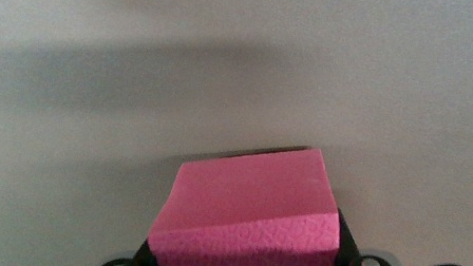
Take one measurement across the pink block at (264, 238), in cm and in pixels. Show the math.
True size ≈ 5.7 cm
Edges: (148, 238), (338, 238)
Size in the image = 338 - 148 = 190 px
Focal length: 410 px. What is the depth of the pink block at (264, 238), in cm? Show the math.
Depth = focal length * true size / size in the image = 410 * 5.7 / 190 = 12.3 cm
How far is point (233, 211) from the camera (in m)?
0.129
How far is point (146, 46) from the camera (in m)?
0.183
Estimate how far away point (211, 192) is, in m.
0.146
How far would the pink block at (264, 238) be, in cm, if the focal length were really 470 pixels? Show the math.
Depth = focal length * true size / size in the image = 470 * 5.7 / 190 = 14.1 cm
